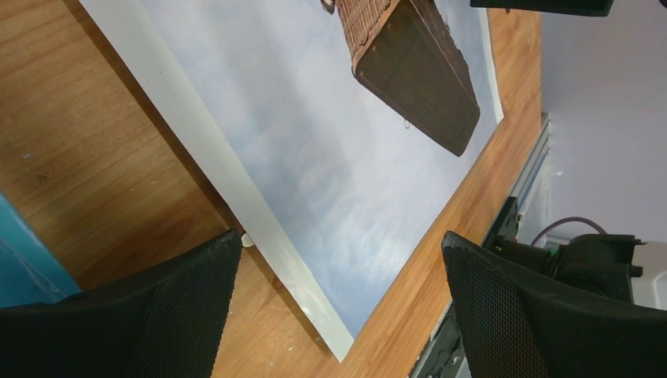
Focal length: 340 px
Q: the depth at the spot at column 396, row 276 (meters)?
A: 0.27 meters
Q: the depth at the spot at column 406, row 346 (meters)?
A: 0.30 meters
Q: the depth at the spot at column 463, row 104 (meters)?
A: 0.30 meters
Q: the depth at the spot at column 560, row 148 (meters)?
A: 0.61 meters
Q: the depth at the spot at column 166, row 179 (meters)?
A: 0.13 meters
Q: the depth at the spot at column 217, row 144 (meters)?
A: 0.14 meters
